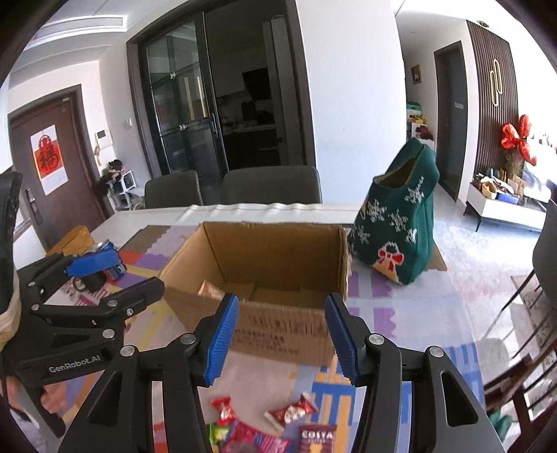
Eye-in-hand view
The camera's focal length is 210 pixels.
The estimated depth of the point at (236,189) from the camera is 0.77 metres.
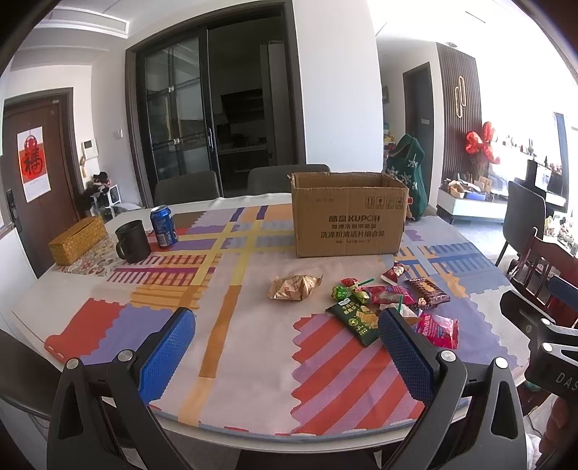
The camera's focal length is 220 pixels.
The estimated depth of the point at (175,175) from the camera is 1.80 metres.
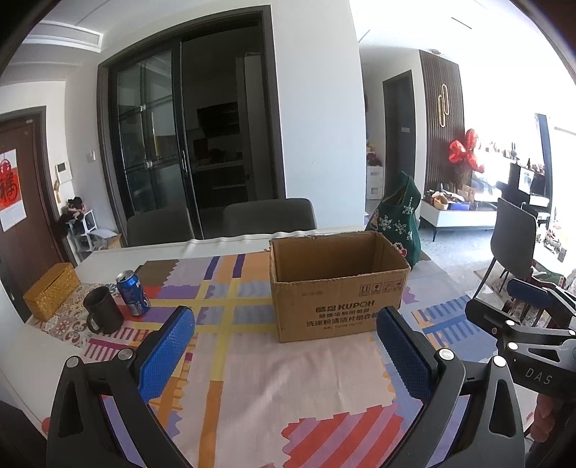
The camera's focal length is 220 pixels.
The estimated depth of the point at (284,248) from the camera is 0.46 metres.
